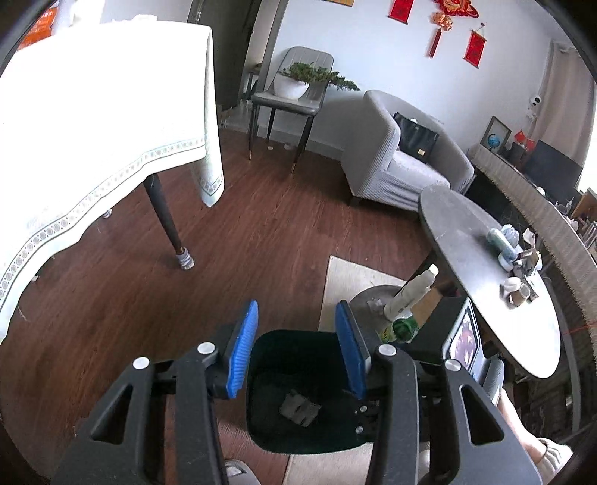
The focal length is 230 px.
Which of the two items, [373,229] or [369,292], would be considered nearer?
[369,292]

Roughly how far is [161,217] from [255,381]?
511 mm

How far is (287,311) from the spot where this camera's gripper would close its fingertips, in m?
0.62

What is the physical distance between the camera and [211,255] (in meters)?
0.81

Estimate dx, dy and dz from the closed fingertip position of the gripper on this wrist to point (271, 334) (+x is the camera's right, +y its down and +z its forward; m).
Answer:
(-0.044, 0.119, 0.251)

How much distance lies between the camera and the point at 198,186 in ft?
1.71

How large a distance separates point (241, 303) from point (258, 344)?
1.161 ft

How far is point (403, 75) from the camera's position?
115.5 cm

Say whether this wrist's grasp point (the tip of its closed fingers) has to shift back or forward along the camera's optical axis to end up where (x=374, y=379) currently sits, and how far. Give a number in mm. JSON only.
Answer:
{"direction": "back", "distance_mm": 62}

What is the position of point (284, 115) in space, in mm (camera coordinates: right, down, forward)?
(-94, -1026, 1573)

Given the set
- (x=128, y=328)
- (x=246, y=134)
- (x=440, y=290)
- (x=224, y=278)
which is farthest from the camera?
(x=246, y=134)

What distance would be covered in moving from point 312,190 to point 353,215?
0.27m

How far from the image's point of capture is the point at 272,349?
44.5 cm

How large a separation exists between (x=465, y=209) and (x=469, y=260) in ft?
0.74

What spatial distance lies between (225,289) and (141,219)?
522 millimetres

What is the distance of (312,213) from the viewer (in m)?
1.13

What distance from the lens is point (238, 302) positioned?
0.70m

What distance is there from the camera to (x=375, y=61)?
113.8cm

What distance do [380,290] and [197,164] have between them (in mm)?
643

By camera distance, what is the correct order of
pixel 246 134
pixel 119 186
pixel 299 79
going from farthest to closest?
pixel 246 134
pixel 299 79
pixel 119 186

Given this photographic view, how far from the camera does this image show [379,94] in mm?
1138

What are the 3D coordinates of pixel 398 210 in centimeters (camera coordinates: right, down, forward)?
(67.3, -24.0, 140.5)

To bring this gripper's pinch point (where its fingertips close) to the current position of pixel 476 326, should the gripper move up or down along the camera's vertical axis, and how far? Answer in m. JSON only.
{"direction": "down", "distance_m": 0.036}

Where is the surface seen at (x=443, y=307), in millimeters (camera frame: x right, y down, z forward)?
(125, 51, 162)

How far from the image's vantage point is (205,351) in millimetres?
78

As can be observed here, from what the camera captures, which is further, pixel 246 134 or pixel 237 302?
pixel 246 134
